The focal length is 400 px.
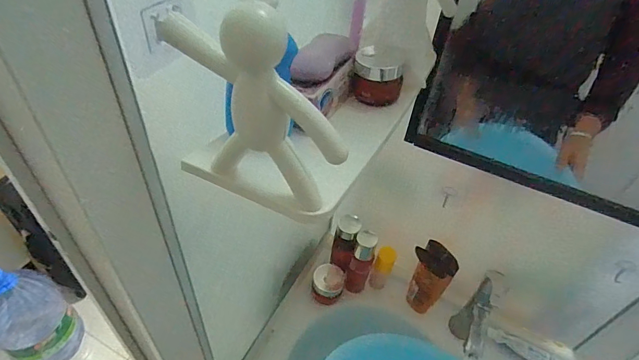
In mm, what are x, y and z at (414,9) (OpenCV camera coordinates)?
(87, -157, 368)

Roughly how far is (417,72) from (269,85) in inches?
9.11

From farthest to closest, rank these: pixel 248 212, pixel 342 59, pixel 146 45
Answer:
pixel 248 212 > pixel 342 59 > pixel 146 45

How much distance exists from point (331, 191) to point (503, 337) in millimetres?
636

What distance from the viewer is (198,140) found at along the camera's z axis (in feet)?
0.998

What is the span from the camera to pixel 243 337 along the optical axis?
2.034 feet

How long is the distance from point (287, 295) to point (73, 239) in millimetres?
527

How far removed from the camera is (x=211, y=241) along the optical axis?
0.421 meters

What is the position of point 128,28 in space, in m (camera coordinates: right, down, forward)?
(-0.104, -0.082, 0.217)

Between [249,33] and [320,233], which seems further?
[320,233]

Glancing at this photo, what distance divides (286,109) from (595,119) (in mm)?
1042

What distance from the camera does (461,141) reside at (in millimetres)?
980

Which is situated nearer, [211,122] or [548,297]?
[211,122]

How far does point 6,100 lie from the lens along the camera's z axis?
208 mm

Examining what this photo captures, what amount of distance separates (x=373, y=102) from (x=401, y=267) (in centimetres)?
50.5

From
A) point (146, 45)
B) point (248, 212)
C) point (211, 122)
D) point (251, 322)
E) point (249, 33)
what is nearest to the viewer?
point (249, 33)

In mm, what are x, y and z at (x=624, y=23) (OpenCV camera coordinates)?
(694, -355, 906)

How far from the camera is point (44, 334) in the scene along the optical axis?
4.769ft

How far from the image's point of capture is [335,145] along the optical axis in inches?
9.03

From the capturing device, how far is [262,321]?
0.672 meters

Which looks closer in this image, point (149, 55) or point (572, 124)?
point (149, 55)

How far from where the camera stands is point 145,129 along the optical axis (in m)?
0.257

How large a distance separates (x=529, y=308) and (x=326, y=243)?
1.393 ft
